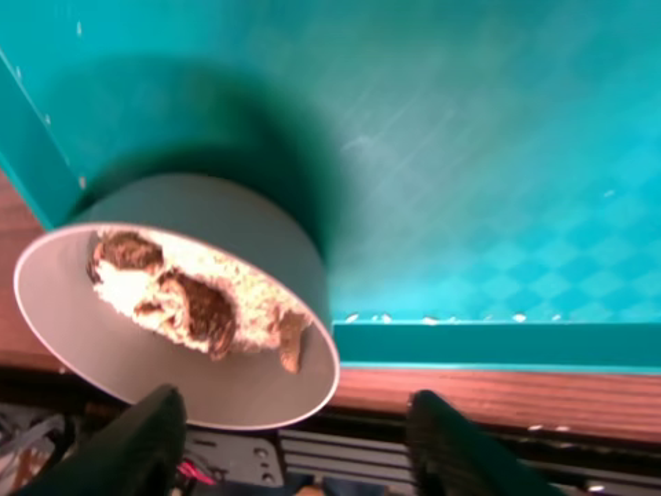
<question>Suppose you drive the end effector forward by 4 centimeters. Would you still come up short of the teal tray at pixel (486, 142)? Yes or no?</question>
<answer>Yes</answer>
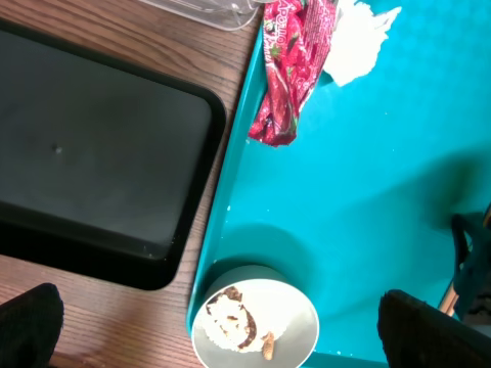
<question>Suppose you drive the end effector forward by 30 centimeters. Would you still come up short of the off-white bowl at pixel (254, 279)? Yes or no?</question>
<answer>No</answer>
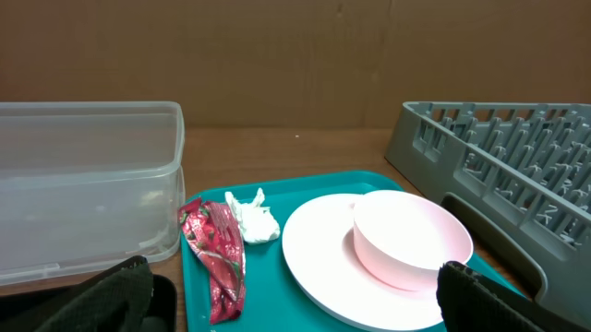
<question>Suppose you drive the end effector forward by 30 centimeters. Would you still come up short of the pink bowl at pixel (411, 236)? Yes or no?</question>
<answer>No</answer>
